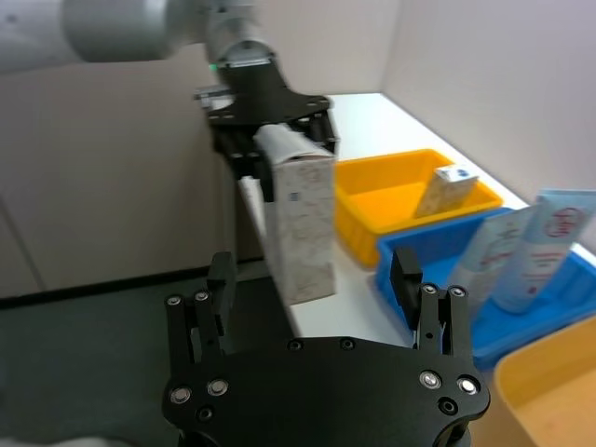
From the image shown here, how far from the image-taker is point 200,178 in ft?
3.610

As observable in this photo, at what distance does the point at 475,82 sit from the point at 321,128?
0.611 meters

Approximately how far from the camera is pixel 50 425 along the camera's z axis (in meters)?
0.965

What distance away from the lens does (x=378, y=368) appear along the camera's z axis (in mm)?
113

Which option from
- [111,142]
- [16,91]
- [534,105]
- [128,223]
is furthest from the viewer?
[128,223]

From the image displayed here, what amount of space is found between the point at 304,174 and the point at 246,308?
1.173m

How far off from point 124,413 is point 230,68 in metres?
1.034

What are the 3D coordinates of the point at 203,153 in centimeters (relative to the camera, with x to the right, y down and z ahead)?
(-27.7, -19.8, 105.0)

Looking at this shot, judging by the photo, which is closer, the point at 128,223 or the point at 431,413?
the point at 431,413

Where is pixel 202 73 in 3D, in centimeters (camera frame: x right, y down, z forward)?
(-24.2, -37.0, 90.4)

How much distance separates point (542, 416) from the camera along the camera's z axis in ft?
1.234

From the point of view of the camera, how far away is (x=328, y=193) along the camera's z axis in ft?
0.718

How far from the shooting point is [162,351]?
113.4 centimetres

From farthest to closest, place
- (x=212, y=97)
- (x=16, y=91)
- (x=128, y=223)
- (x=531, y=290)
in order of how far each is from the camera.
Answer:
(x=128, y=223) → (x=16, y=91) → (x=531, y=290) → (x=212, y=97)

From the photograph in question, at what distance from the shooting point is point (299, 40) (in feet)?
2.975

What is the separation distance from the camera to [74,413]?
3.242ft

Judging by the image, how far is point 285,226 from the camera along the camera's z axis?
22.1cm

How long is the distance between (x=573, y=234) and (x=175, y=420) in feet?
1.438

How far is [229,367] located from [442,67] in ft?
2.801

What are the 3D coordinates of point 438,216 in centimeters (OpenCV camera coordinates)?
(19.7, -0.8, 51.9)

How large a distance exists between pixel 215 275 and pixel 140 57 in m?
0.365

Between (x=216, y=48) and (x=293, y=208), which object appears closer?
(x=293, y=208)

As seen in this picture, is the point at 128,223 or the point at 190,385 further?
the point at 128,223
